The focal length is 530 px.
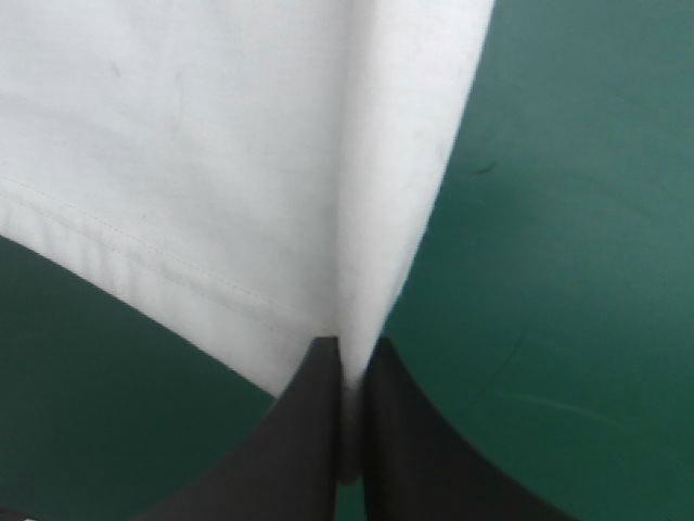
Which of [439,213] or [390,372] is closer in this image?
[390,372]

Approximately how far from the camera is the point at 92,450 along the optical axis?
22.0 cm

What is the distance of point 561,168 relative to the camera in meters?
0.170

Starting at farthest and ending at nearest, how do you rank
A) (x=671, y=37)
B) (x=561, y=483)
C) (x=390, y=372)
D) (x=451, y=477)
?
(x=561, y=483), (x=671, y=37), (x=390, y=372), (x=451, y=477)

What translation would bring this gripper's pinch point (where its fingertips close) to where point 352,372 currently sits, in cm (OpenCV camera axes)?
(0.0, -0.5, -1.5)

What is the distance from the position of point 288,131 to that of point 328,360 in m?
0.095

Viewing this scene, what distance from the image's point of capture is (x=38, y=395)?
0.216m

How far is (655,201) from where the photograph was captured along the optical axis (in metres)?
0.170

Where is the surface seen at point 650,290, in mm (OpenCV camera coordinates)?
(100, 18, 177)

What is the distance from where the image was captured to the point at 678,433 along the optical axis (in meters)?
0.189

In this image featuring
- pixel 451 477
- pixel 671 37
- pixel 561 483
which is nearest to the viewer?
pixel 451 477

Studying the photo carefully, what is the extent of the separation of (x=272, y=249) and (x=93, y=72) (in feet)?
0.275

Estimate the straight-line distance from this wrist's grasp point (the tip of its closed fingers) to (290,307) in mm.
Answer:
71

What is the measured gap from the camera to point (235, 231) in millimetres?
188

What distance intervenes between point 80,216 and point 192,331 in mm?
57

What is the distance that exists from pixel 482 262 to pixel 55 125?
0.505 ft

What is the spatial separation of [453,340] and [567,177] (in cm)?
6.7

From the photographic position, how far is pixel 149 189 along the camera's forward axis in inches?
7.44

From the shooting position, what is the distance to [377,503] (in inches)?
3.24

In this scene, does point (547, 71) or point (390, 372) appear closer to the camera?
point (390, 372)

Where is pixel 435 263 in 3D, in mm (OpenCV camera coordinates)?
(31, 9, 183)

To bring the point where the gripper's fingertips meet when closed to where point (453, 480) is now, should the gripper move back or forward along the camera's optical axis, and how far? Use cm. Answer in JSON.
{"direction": "back", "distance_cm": 5.4}

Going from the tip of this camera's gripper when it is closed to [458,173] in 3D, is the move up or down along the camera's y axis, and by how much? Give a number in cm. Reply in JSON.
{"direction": "up", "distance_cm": 5.2}

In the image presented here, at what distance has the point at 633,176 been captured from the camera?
0.553 feet

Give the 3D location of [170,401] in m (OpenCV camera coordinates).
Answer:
(-0.068, 0.064, 0.209)

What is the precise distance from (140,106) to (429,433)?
0.150 metres
